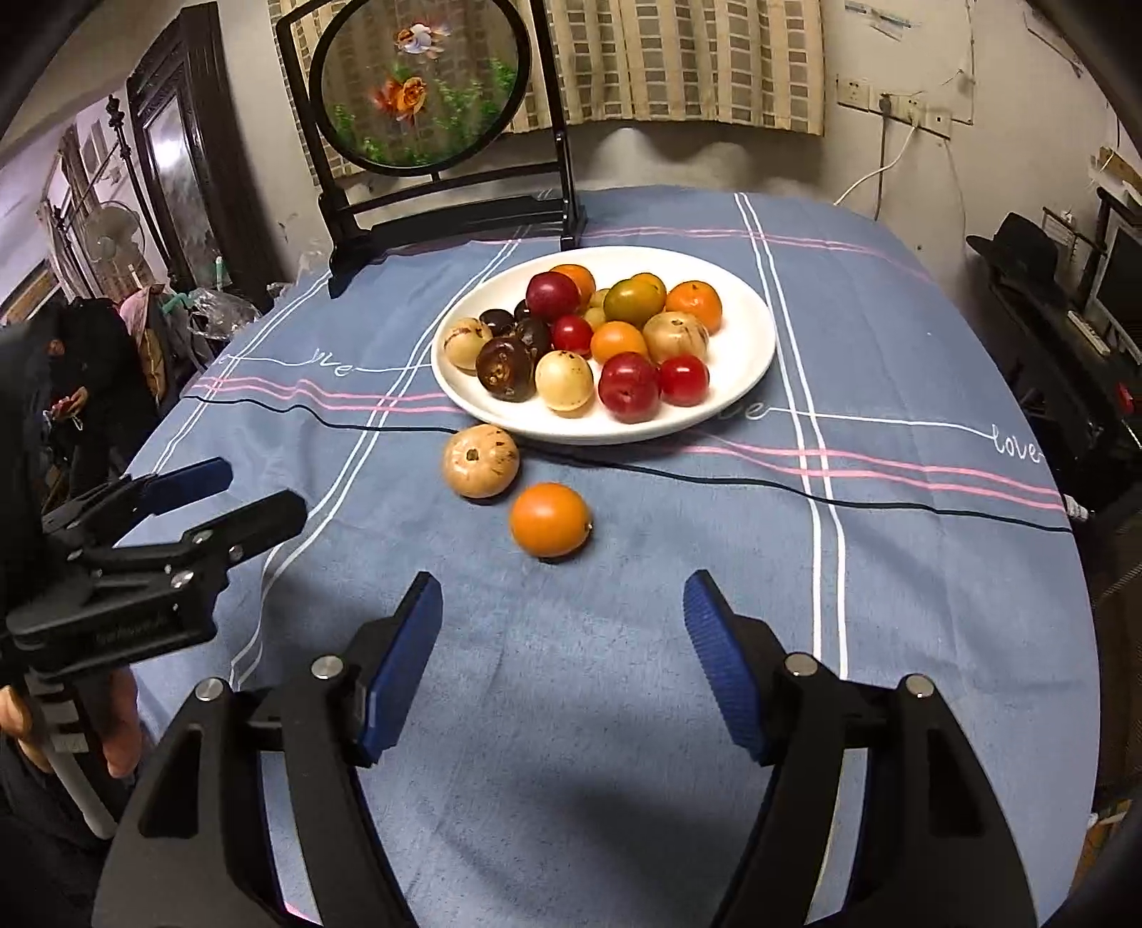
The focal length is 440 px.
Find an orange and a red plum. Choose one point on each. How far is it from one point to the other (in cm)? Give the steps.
Orange: at (550, 520), depth ≈ 20.7 cm
Red plum: at (629, 387), depth ≈ 25.0 cm
Offset in the image plane ≈ 8.3 cm
Depth offset = 25.0 − 20.7 = 4.3 cm
Total distance = √(offset in the image plane² + depth offset²) = √(8.3² + 4.3²) = 9.3 cm
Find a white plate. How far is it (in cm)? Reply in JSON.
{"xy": [750, 322], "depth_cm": 29.9}
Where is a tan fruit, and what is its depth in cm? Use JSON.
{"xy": [480, 461], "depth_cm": 24.2}
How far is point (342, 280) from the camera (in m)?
0.532
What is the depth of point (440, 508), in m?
0.257
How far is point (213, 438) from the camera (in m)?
0.349
